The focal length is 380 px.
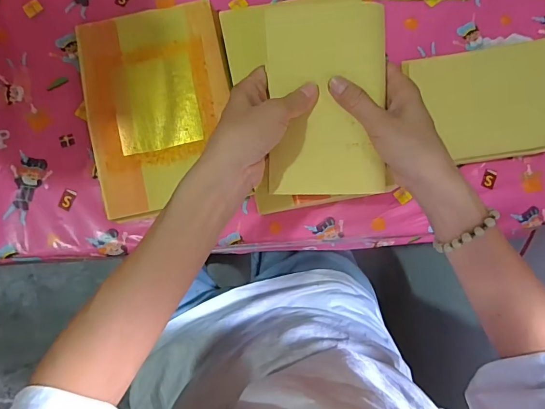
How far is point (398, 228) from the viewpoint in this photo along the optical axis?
1.520 ft

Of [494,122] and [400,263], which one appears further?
[400,263]

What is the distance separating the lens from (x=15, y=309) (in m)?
1.18

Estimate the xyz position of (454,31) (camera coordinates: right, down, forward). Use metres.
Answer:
(0.235, -0.223, 0.482)

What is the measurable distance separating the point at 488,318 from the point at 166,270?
285 millimetres

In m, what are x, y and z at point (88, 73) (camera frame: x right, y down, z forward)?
(-0.208, -0.149, 0.437)

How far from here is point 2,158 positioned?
17.47 inches

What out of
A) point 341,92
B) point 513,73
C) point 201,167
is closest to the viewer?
point 201,167

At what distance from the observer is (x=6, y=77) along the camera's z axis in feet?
1.48

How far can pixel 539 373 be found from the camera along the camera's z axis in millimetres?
322

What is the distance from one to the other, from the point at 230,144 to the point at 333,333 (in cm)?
30.8

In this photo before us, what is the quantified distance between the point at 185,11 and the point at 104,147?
0.609ft

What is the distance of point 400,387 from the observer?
34.0 cm

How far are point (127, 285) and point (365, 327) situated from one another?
0.38 meters

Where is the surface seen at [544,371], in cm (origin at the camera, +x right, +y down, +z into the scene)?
(22.8, 13.8, 31.8)

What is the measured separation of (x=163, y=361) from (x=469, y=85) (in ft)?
1.79

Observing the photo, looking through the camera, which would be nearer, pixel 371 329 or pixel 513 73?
pixel 513 73

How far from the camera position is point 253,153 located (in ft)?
0.96

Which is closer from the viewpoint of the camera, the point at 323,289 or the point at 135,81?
the point at 135,81

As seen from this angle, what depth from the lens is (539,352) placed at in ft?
1.05

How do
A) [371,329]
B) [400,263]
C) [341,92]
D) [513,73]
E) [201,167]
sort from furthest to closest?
[400,263]
[371,329]
[513,73]
[341,92]
[201,167]

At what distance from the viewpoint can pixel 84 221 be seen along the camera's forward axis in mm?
443

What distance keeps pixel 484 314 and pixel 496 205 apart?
0.17 meters
